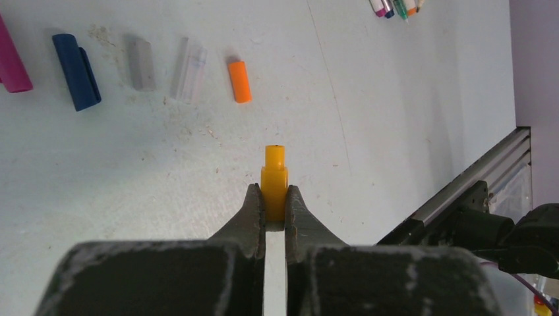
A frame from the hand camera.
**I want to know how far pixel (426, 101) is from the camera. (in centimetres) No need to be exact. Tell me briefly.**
36 cm, roughly.

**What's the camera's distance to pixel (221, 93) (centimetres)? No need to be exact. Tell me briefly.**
Around 22 cm.

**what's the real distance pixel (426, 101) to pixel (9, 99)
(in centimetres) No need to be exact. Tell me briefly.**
Around 40 cm, point to point.

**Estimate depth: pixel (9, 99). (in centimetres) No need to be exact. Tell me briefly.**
The depth is 15 cm.

